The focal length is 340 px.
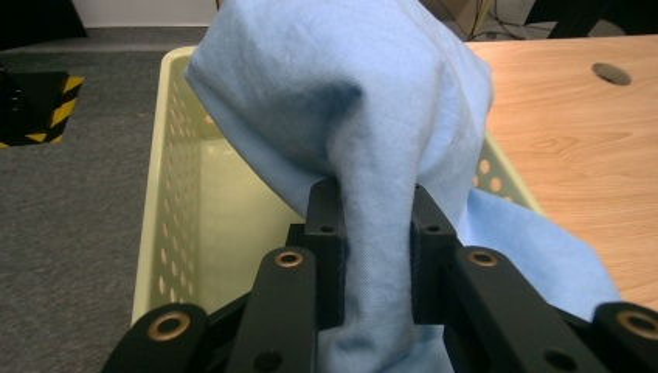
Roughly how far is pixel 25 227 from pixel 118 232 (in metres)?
0.236

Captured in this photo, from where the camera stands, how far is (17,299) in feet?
2.551

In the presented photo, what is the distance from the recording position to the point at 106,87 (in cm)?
121.5

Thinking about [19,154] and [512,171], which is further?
[19,154]

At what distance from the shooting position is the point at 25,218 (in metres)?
0.892

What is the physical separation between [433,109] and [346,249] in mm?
46

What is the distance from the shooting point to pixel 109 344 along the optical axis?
29.22 inches

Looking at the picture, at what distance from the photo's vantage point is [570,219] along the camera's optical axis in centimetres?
29.1

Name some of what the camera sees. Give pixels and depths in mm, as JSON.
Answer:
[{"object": "blue cloth", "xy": [365, 117], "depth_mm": 84}, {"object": "basket", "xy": [177, 193], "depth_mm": 209}]

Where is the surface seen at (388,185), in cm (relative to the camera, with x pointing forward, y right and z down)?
(8.3, 1.5, 0.0)

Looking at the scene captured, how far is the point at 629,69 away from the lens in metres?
0.455

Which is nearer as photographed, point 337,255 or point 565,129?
point 337,255

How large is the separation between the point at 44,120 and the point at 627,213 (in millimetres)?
1433

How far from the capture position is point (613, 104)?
0.401 m

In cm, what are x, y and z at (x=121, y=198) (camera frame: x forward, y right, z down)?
(95.7, -59.4, 3.3)

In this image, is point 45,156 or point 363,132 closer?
point 363,132

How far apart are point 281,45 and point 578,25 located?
1768 mm

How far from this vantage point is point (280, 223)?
10.25 inches
